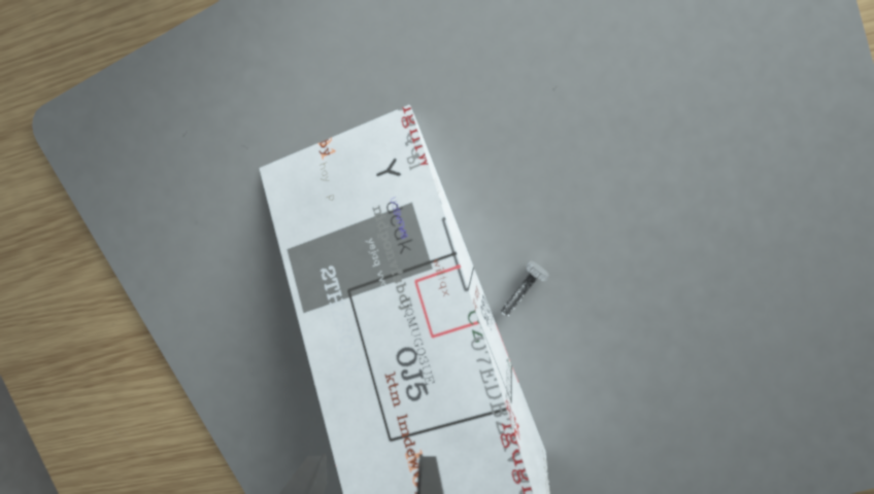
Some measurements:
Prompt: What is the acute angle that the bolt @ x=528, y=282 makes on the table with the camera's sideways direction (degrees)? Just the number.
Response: 56

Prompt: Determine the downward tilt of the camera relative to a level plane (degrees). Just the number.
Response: 73

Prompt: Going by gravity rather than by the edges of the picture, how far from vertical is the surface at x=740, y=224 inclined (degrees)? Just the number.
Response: 90

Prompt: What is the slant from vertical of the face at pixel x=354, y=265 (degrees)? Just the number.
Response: 69

